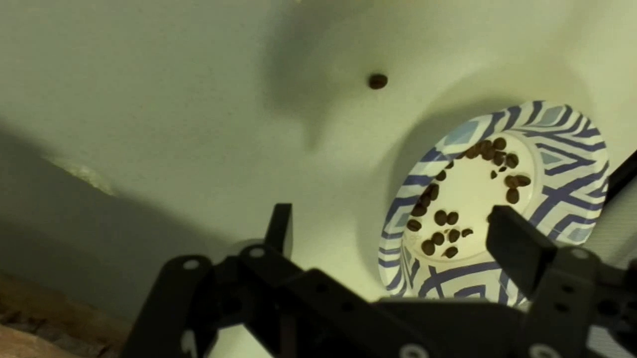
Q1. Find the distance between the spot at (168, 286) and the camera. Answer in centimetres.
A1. 9.8 centimetres

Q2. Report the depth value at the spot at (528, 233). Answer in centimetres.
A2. 13.0 centimetres

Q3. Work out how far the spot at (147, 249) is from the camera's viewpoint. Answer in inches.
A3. 7.8 inches

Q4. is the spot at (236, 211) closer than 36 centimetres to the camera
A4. yes

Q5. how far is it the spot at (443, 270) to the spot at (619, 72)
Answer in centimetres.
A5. 16.9 centimetres

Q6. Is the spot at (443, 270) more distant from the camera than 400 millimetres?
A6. no

